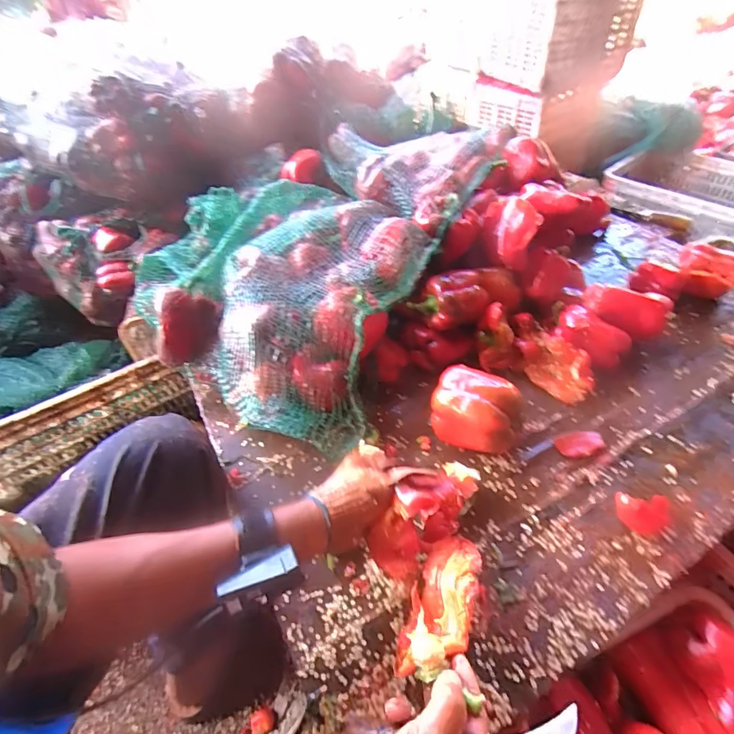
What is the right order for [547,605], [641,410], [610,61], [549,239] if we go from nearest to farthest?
[547,605], [641,410], [549,239], [610,61]

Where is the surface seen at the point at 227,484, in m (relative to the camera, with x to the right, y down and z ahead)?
(-0.193, 0.163, 0.589)

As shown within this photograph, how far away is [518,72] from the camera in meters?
1.243

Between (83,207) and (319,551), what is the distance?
112.5 centimetres

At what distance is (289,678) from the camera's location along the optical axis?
71.3 cm

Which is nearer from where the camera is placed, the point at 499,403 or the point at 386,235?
the point at 499,403

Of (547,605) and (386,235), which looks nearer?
(547,605)

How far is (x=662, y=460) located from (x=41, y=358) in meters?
1.516

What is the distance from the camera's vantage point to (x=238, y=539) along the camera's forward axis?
1.274 feet

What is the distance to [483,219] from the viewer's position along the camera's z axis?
716 mm

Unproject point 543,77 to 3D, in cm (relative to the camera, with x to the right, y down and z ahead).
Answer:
(51.9, -85.2, 120.8)

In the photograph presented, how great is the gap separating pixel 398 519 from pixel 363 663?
0.499 feet

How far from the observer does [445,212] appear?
682 millimetres

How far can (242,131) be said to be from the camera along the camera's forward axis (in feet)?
3.789

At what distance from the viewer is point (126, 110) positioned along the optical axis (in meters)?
0.931

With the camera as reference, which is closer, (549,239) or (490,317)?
(490,317)

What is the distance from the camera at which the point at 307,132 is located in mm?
1100

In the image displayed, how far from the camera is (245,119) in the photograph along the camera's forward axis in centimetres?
111.8

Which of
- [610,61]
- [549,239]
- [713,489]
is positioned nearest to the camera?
[713,489]

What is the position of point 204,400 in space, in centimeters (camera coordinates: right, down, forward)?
(-26.4, 5.5, 68.9)

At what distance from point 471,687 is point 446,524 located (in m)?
0.162

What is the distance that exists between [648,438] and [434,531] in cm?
34.0

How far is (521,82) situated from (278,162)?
2.685ft
